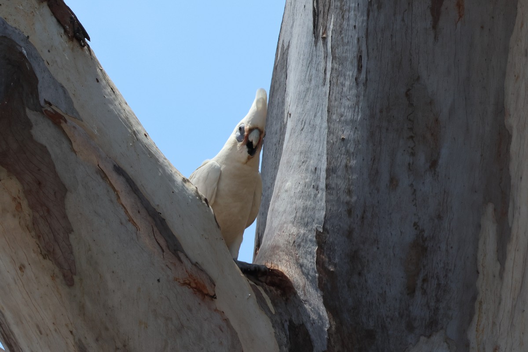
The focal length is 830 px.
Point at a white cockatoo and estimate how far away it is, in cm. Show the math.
Location: (236, 175)
Edge pixels: (233, 257), (258, 89)
Size in pixels = √((258 - 233)² + (257 - 89)²) = 170 px
True size ≈ 29.0 cm
Depth = focal length · true size / size in pixels = 830 · 29.0 / 170 = 141.6 cm
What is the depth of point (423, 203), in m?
1.032
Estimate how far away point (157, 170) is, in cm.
99.1
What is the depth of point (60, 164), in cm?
94.4
